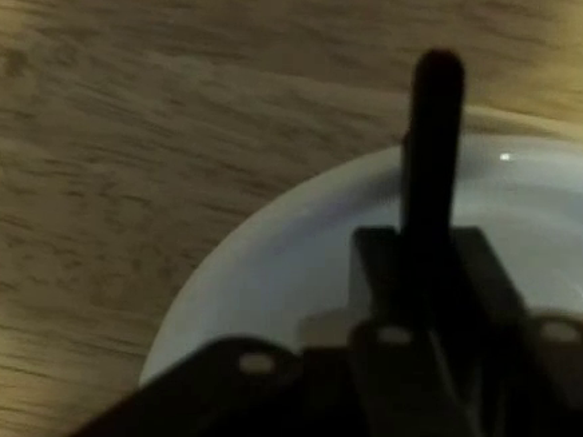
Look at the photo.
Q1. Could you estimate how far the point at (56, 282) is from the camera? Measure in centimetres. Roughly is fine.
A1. ~23 cm

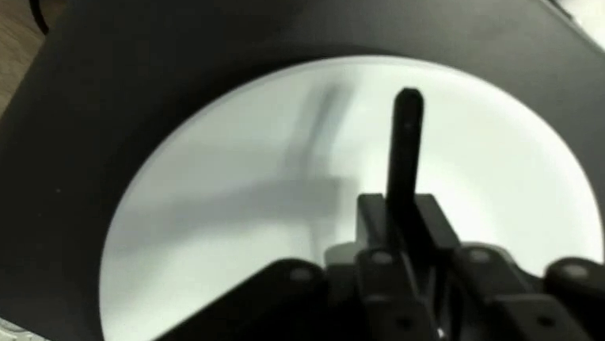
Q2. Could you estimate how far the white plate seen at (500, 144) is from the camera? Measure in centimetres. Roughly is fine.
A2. ~18 cm

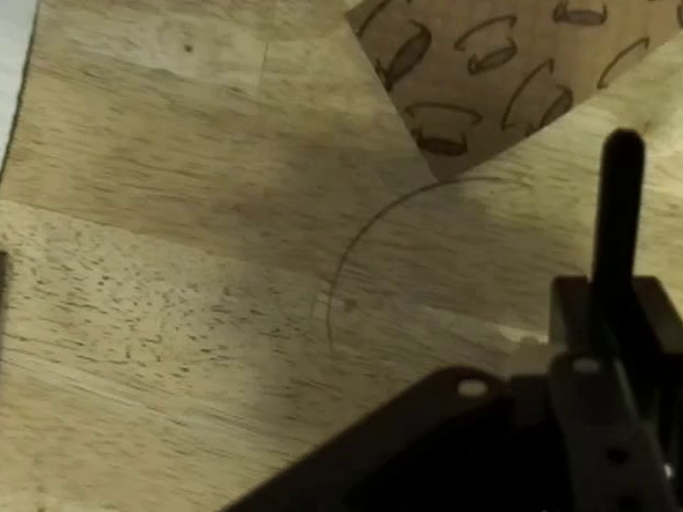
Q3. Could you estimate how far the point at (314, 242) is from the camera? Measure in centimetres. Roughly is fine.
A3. ~32 cm

